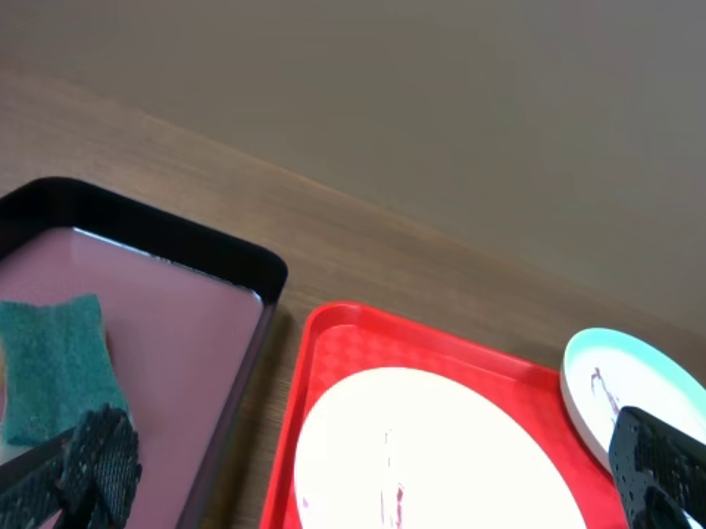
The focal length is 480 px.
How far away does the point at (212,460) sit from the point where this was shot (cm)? The depth of the point at (212,460) is 25.1 centimetres.
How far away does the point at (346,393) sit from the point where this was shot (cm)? The depth of the point at (346,393) is 30.7 centimetres.
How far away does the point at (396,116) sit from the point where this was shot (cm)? The depth of the point at (396,116) is 55.4 centimetres.
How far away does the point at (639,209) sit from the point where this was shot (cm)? The depth of the point at (639,209) is 58.4 centimetres.
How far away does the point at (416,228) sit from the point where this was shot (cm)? The depth of the point at (416,228) is 60.3 centimetres.
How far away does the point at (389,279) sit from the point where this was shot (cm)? The depth of the point at (389,279) is 48.1 centimetres.
